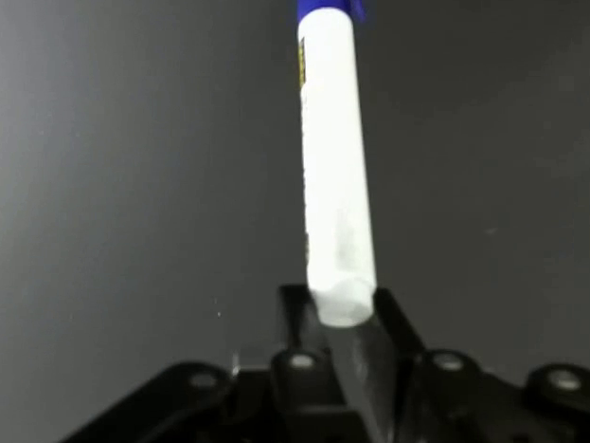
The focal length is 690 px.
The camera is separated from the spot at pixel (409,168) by 29.0 cm.
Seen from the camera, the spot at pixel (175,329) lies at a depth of 33.2 cm.
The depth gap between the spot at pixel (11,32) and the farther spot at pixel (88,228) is 4.7 cm.
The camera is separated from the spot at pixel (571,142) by 28.8 cm.
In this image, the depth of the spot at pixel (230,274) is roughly 31.5 cm.
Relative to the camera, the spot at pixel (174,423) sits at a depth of 10.4 cm.
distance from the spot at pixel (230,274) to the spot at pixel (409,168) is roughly 9.1 cm
